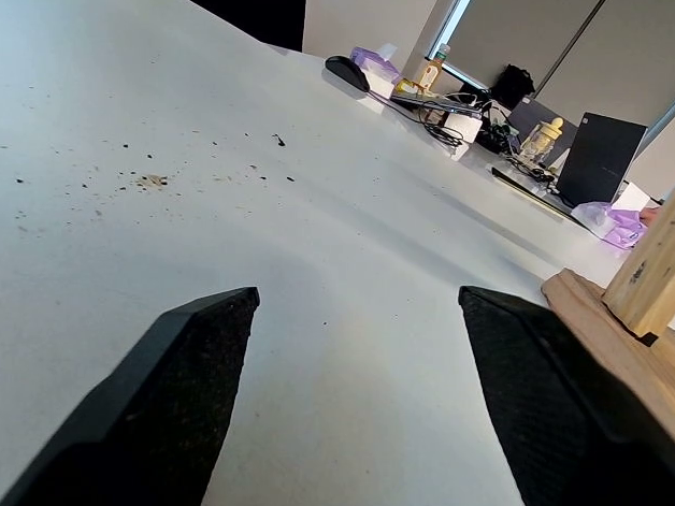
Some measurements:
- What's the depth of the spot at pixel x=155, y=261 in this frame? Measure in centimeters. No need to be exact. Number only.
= 13
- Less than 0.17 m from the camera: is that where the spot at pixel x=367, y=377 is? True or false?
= True.
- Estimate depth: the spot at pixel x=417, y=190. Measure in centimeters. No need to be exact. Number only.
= 36
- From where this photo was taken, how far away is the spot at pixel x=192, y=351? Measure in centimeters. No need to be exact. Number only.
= 7
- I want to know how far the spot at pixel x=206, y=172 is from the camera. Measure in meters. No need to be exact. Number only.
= 0.20
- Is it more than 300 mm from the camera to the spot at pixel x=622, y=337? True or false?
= False.
